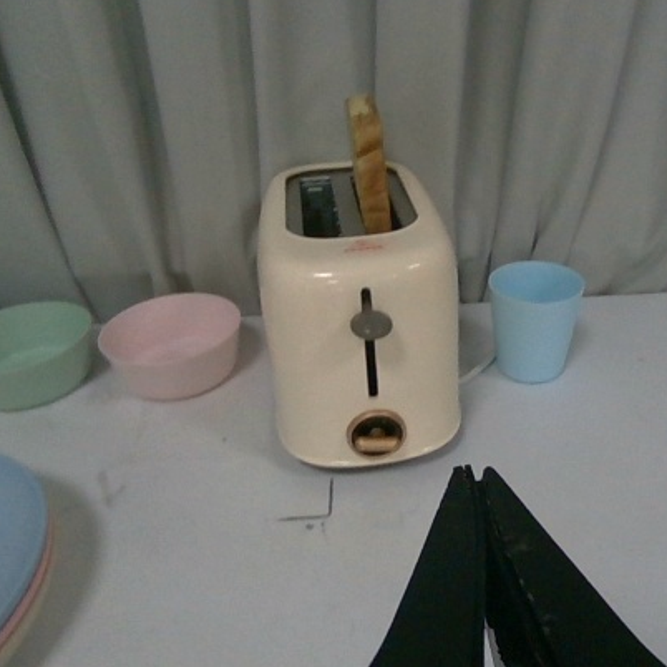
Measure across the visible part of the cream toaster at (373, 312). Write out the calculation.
True size ~ 12.4 cm
Edges: (264, 322), (456, 306)
Size in pixels = sqrt((456 - 264)**2 + (322 - 306)**2) = 193 px
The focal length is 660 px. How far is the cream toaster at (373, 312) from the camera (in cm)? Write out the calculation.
Depth = focal length * true size / size in pixels = 660 * 12.4 / 193 = 42.4 cm
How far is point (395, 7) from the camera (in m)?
0.492
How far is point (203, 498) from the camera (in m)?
0.455
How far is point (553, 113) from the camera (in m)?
0.554
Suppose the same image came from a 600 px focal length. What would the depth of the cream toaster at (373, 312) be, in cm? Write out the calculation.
Depth = focal length * true size / size in pixels = 600 * 12.4 / 193 = 38.5 cm
